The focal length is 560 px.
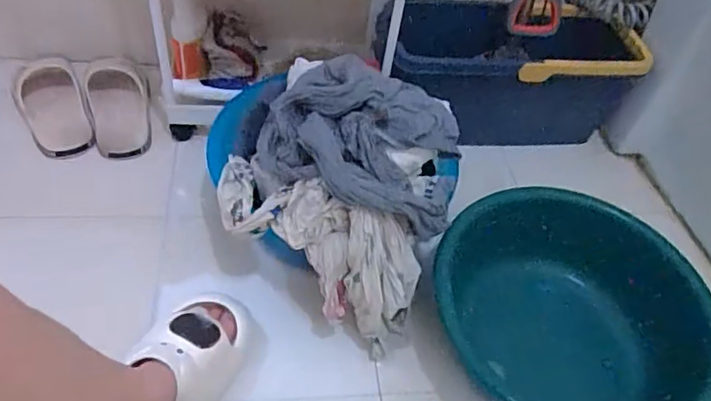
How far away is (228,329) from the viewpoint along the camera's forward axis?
73.5 centimetres

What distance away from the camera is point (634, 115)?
102.4cm

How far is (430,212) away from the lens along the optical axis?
717mm

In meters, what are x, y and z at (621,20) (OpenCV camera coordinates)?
(0.464, -0.314, 0.981)

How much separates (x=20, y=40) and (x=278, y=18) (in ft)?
1.891

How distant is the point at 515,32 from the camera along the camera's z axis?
925 millimetres

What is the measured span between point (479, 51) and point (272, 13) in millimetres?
359

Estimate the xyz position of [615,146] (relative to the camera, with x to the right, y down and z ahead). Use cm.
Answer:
(48.7, -10.0, 105.4)

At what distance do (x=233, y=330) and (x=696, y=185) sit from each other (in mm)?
845

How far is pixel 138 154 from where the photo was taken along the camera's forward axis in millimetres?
945

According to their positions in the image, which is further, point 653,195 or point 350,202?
point 653,195

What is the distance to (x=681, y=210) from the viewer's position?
1.029 meters

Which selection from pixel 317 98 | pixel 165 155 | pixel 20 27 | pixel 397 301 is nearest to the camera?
pixel 317 98

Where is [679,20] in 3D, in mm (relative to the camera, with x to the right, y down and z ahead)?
(541, -301, 940)

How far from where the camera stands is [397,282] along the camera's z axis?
733 mm

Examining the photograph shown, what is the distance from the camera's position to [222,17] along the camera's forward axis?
0.963 m

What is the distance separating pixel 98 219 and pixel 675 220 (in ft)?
3.281

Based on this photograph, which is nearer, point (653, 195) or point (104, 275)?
point (104, 275)

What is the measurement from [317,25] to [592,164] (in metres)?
0.579

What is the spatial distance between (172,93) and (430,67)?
43.9cm

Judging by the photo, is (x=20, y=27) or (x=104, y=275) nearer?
(x=104, y=275)

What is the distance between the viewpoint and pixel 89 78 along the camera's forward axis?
40.31 inches

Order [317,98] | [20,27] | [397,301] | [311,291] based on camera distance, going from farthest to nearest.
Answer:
[20,27], [311,291], [397,301], [317,98]
